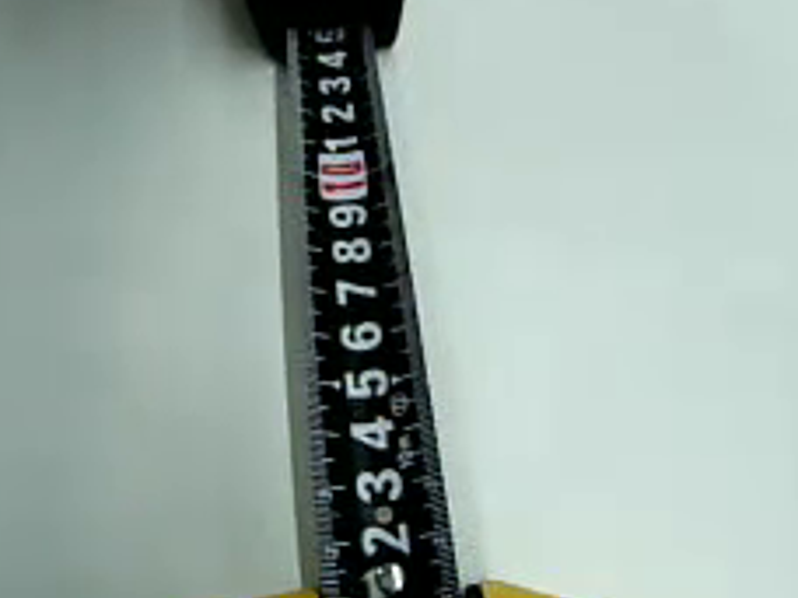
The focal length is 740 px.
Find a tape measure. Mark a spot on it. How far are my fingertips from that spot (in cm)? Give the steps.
Where the fingertips would meet: at (423, 562), depth ~ 12.5 cm
Tape measure: at (386, 578), depth ~ 11.7 cm
Ahead = object depth - fingertip depth = 11.7 - 12.5 = -0.8 cm
Right of the fingertips ~ -0.7 cm
Down from the fingertips ~ -0.1 cm
Total distance = sqrt(ahead**2 + right**2 + down**2) = sqrt((-0.8)**2 + (-0.7)**2 + (-0.1)**2) = 1.1 cm
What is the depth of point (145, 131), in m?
0.194
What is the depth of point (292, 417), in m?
0.147
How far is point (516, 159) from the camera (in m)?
0.185
